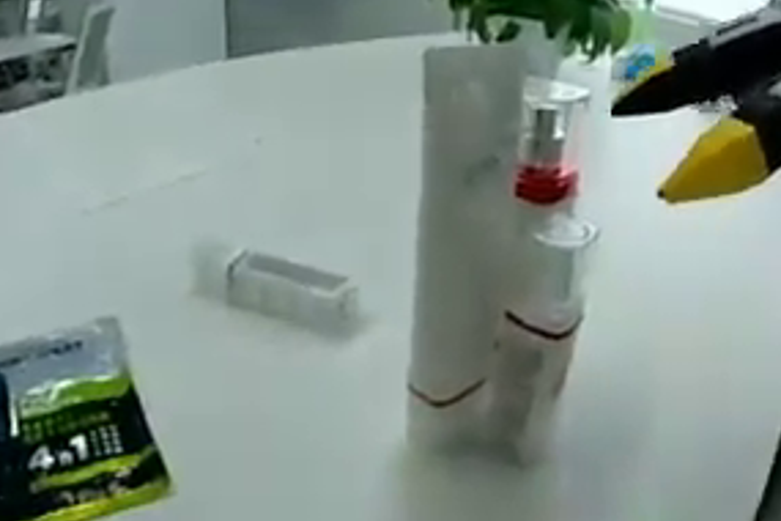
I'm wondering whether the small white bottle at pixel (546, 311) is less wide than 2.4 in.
Yes
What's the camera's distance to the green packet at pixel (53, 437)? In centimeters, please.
About 27.2 cm
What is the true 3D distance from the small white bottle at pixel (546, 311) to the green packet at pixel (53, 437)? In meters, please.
About 0.252 m
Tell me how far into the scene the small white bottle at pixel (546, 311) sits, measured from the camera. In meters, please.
About 0.222 m
